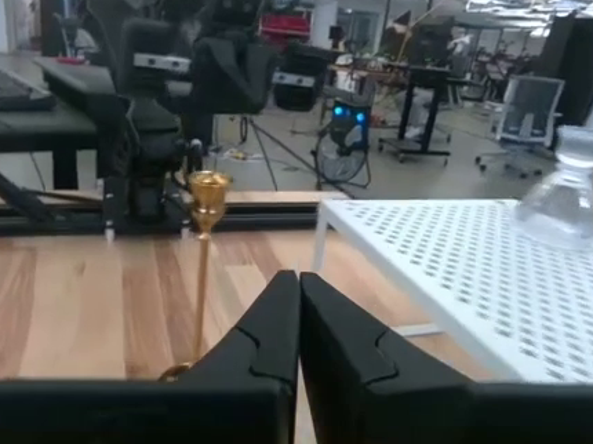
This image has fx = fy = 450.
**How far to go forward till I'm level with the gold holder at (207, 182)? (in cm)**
around 19.5 centimetres

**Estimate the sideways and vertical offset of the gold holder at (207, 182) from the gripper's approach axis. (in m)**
left: 0.044 metres; down: 0.031 metres

